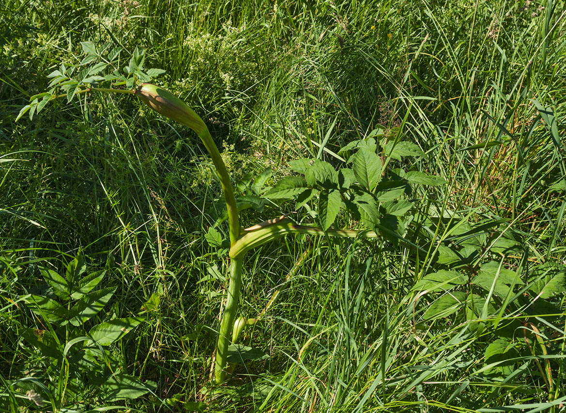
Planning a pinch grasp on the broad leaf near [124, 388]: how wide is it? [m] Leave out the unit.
0.043

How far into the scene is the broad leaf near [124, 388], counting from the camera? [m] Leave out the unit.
1.160

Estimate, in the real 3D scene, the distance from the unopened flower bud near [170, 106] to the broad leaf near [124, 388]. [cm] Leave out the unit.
48.6

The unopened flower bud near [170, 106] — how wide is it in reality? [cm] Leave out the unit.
3.4

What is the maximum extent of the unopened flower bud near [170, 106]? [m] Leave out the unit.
0.117

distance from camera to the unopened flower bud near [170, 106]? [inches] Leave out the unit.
40.2

